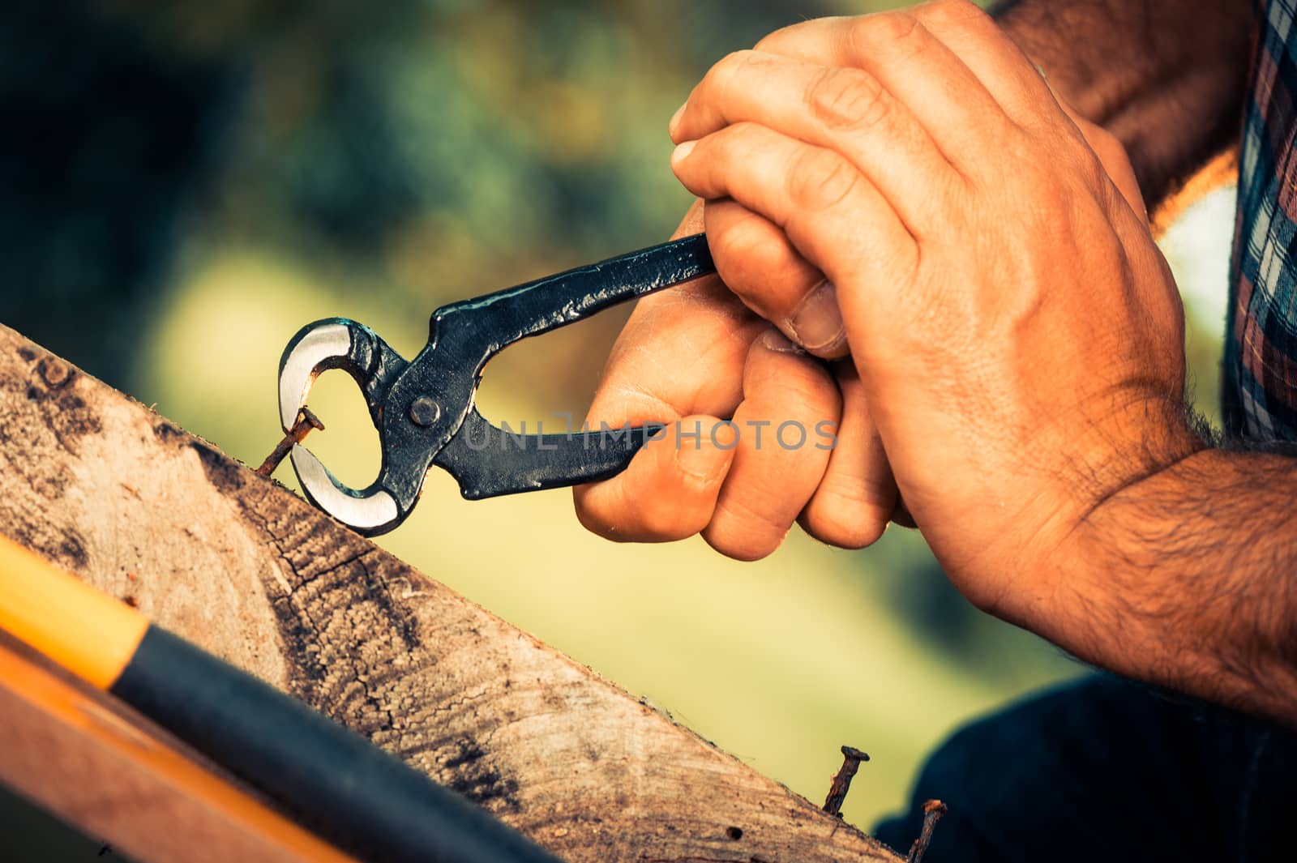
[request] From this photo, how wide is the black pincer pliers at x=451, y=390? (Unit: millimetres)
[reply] Around 44 millimetres across.
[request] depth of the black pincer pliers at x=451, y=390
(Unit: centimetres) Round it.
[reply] 30 centimetres.
